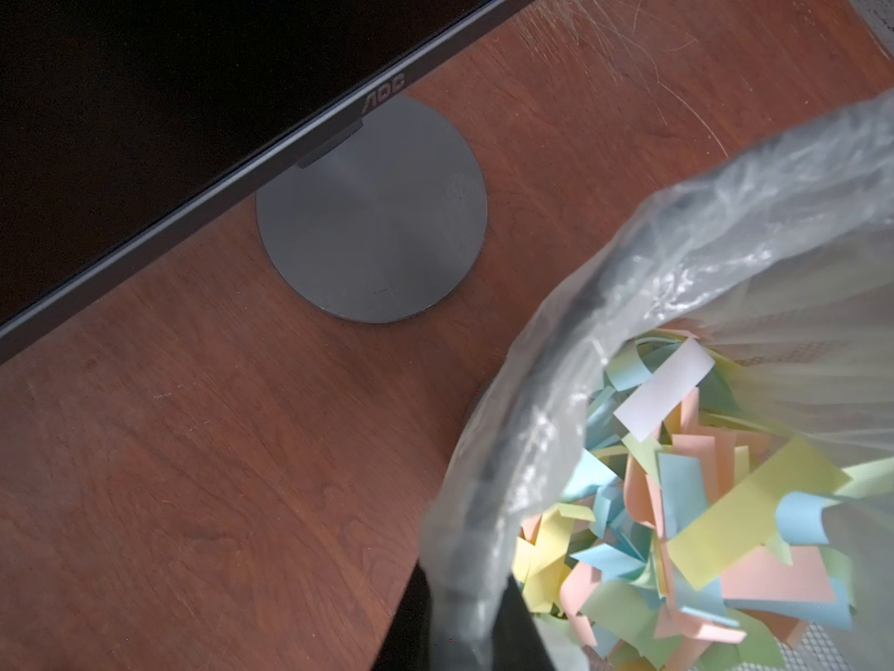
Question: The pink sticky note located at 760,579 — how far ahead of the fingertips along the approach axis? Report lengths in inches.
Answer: 1.5 in

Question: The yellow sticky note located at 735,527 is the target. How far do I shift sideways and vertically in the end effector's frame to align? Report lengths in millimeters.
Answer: 114 mm right, 51 mm down

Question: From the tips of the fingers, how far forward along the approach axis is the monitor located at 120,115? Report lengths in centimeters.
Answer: 7.3 cm

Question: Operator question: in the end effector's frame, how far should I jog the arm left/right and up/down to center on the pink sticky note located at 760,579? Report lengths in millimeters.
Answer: 126 mm right, 70 mm down

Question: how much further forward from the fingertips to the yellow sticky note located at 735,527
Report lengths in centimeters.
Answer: 4.6 cm

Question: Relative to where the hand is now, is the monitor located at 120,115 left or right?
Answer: left

